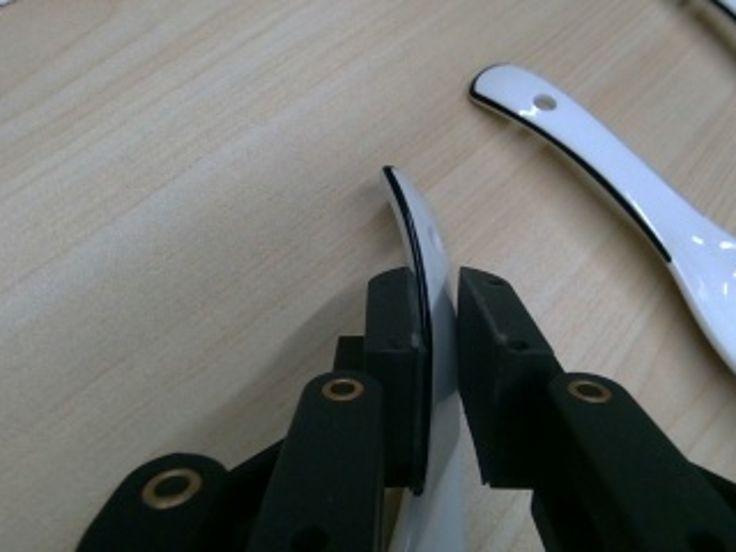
Question: What is the direct line distance between the white ceramic soup spoon near [417, 247] and the spot at [290, 394], in cm?
Answer: 4.1

Question: What is the direct line distance between the spot at [267, 169] and the spot at [327, 127], in cm?
Answer: 1.9

Question: What is the direct line distance between the spot at [445, 100] and the spot at [583, 362], in cm?
Answer: 7.7

Question: What is the direct line distance between the spot at [152, 518] and the spot at [727, 272], in cm?
Answer: 13.2

Question: please estimate depth for the white ceramic soup spoon near [417, 247]
Report lengths in cm.
Answer: 9.3

